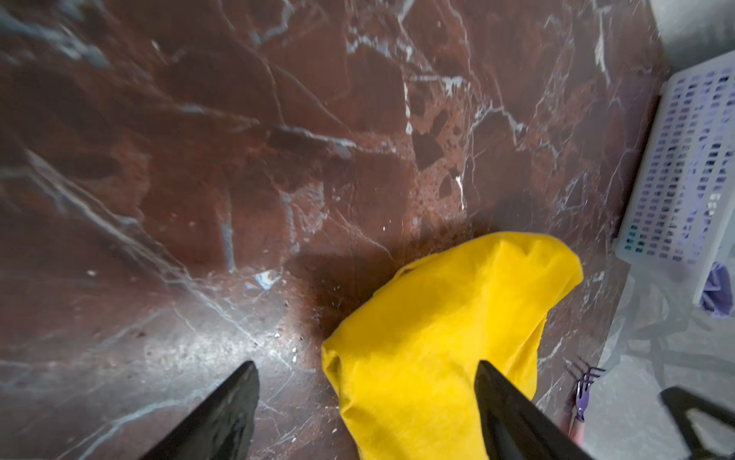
[request] How far is point column 167, row 336 from where the picture was taken?
A: 0.118 metres
B: 0.203 metres
[reply] A: 0.118 metres
[request] Camera-to-point column 513, row 173 range?
A: 0.238 metres
B: 0.447 metres
C: 0.127 metres
D: 0.840 metres
[reply] A: 0.238 metres
[request] Point column 227, row 402 or point column 528, row 113, farther from camera?
A: point column 528, row 113
B: point column 227, row 402
[reply] A: point column 528, row 113
[request] Which is further off, point column 410, row 184 or point column 87, row 354?
A: point column 87, row 354
B: point column 410, row 184
[reply] B: point column 410, row 184
[request] Give the depth of point column 367, row 423 relative to the camera.
A: 0.136 metres
B: 0.221 metres
[reply] A: 0.136 metres
[request] What's the length of the vector from point column 528, row 113 to point column 87, row 354?
A: 0.211 metres
B: 0.323 metres
C: 0.138 metres
[reply] B: 0.323 metres
[request] Length of the straight line joining point column 410, row 184 and point column 367, row 423?
A: 0.070 metres
B: 0.037 metres
C: 0.134 metres
[reply] C: 0.134 metres
